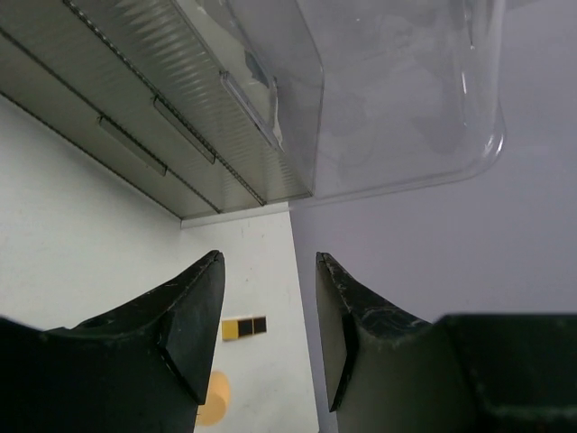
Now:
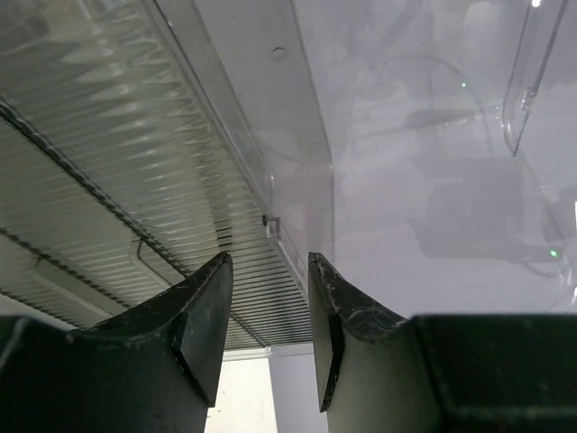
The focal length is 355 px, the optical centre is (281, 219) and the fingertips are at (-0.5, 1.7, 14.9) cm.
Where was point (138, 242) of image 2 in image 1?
[153, 98]
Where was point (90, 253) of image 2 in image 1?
[127, 109]
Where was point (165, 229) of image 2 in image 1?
[169, 89]
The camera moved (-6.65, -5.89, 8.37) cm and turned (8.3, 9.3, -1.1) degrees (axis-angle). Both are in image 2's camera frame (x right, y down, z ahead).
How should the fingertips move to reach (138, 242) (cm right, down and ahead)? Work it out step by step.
In image 1: (153, 98)
Lens distortion: small
With the camera's turn undone = (153, 98) rotated by (-8.3, -9.3, 1.1) degrees = (92, 143)
Shift in y = 143 - 242 = -99 px
Pixels from centre = 143 - 219 = -76 px
Depth = (focal length * move down - pixels from centre * move ahead) / shift = (355 * (-5.89) - (-76) * 8.37) / (-99) = (-2090.95 - (-636.12)) / (-99) = -1454.83 / (-99) = 14.7 cm
Right of the camera = (x - centre x) * depth / focal length = (138 - 281) * 14.7 / 355 = -5.9 cm
Down from the camera = (y - centre y) * depth / focal length = (242 - 219) * 14.7 / 355 = 1.0 cm
From the fingertips = (right, down, depth) - fingertips = (-5.9, 1.0, 14.7) - (-0.5, 1.7, 14.9) = (-5.4, -0.7, -0.2) cm
Between the fingers? no
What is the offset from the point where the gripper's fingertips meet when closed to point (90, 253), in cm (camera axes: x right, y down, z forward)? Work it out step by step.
In image 1: (127, 109)
Lens distortion: small
With the camera's turn undone = (127, 109) rotated by (-8.3, -9.3, 1.1) degrees = (62, 153)
Shift in y = 153 - 253 = -100 px
Pixels from centre = 153 - 219 = -66 px
Depth = (focal length * move down - pixels from centre * move ahead) / shift = (355 * (-5.89) - (-66) * 8.37) / (-100) = (-2090.95 - (-552.42)) / (-100) = -1538.53 / (-100) = 15.4 cm
Right of the camera = (x - centre x) * depth / focal length = (90 - 281) * 15.4 / 355 = -8.3 cm
Down from the camera = (y - centre y) * depth / focal length = (253 - 219) * 15.4 / 355 = 1.5 cm
From the fingertips = (right, down, depth) - fingertips = (-8.3, 1.5, 15.4) - (-0.5, 1.7, 14.9) = (-7.8, -0.2, 0.5) cm
Between the fingers? no
